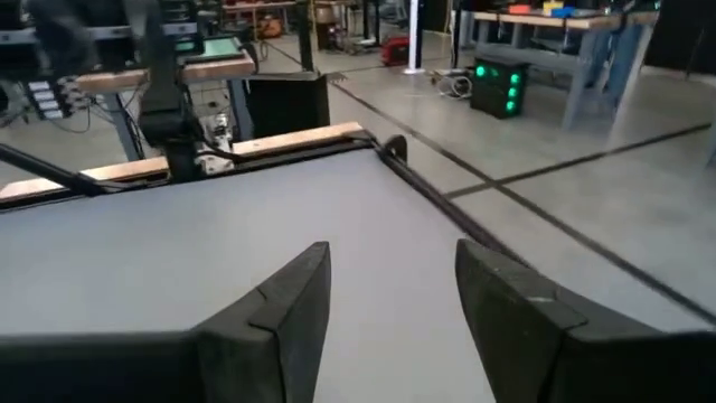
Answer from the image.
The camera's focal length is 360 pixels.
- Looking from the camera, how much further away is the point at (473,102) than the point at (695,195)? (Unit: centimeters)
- 140cm
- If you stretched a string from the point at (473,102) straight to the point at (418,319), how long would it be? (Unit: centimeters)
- 344cm
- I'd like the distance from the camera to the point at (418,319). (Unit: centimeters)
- 38cm
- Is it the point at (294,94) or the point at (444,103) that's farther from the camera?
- the point at (444,103)
